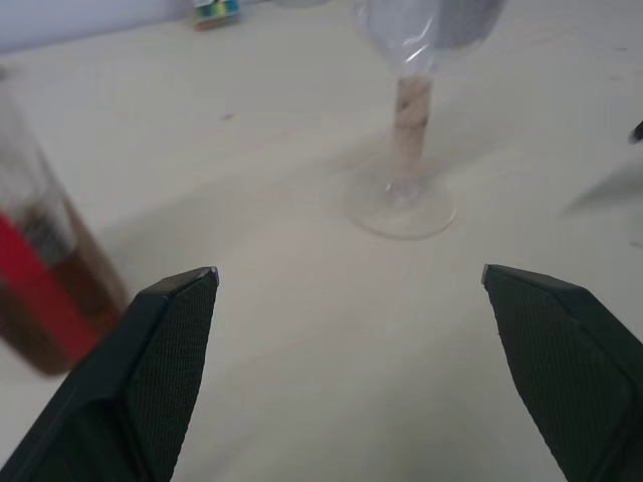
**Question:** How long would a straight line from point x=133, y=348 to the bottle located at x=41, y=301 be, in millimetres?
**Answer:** 112

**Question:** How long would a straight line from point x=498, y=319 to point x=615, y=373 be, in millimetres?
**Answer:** 37

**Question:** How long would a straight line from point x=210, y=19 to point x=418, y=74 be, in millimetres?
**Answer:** 444

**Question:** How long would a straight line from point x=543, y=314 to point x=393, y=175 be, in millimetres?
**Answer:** 206

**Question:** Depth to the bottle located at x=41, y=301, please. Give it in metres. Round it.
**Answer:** 0.15

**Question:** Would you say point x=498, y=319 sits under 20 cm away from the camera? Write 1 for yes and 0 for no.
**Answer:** 1

